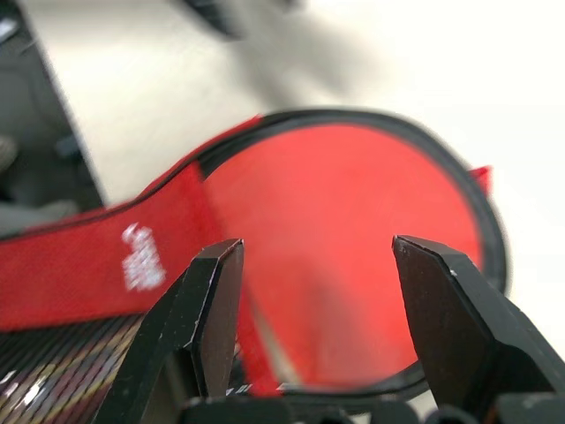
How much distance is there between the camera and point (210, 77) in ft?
0.807

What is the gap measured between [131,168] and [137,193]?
0.77 inches

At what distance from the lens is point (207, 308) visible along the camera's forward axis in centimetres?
6.7

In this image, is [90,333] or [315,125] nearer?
[90,333]

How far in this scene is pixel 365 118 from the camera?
0.219 metres

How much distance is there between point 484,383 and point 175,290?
6.1cm

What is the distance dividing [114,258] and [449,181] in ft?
0.612

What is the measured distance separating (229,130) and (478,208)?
14.9 centimetres

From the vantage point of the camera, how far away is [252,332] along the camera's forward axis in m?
0.157

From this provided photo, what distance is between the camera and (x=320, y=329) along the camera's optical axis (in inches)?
6.29

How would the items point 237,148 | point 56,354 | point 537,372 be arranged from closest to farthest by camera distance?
point 537,372
point 56,354
point 237,148

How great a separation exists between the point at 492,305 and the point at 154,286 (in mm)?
141

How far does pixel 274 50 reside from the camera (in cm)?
26.0

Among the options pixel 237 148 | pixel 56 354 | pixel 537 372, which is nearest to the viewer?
pixel 537 372

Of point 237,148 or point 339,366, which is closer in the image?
point 339,366

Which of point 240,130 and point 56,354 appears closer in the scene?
point 56,354

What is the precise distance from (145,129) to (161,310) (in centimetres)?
18.6

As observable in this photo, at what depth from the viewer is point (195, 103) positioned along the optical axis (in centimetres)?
23.5

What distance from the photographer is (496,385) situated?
62 mm

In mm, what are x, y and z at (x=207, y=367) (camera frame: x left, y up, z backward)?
(13, -29, -65)

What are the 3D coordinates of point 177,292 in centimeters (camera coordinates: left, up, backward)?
(2.0, -1.6, -7.0)

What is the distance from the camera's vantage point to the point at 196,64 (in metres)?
0.251

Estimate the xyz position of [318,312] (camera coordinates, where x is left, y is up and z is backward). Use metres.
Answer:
(-0.019, -0.047, -0.163)
